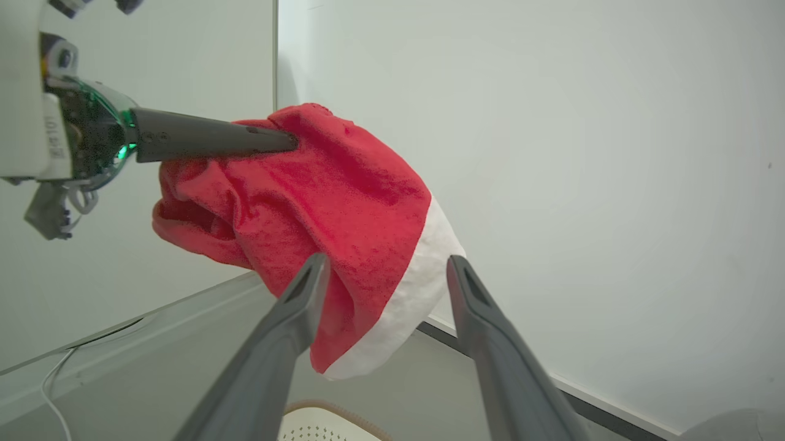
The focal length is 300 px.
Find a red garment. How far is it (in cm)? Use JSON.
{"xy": [331, 198], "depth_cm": 17.0}
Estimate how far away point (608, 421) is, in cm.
63.3
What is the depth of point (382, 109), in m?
0.80
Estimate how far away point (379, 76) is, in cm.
77.1
